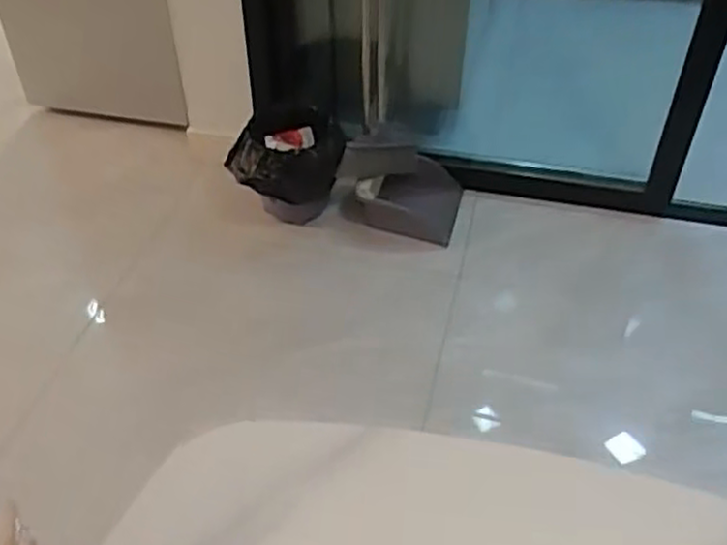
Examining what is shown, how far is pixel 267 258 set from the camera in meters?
2.047

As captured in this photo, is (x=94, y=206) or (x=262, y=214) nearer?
(x=262, y=214)

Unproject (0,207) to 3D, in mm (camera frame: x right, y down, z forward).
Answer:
(-1182, -211, 2351)

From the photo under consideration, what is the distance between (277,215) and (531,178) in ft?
2.292

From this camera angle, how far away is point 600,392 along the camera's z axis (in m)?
1.668

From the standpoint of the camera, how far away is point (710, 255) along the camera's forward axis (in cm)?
191.4

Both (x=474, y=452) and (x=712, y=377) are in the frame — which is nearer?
(x=474, y=452)

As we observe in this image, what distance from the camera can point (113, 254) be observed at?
2.270m

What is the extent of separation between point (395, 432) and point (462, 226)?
56.93 inches

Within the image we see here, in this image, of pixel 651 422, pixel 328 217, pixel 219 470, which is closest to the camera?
pixel 219 470

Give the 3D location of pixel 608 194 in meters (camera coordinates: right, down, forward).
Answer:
(0.638, -0.207, 2.036)

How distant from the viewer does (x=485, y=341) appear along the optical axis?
1.772 metres

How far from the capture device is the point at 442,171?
6.911ft

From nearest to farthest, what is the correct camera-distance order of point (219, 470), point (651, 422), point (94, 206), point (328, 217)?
point (219, 470) → point (651, 422) → point (328, 217) → point (94, 206)

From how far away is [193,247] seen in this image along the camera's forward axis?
219.3cm

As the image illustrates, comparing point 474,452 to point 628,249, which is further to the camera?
point 628,249

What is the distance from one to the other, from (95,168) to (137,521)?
6.331 ft

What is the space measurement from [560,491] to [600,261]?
59.11 inches

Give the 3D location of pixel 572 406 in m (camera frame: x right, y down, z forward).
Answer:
(0.442, 0.284, 1.658)

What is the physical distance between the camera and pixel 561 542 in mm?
551

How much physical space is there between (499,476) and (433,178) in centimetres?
158.6

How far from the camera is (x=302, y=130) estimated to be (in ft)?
6.157

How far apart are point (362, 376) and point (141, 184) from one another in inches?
37.10
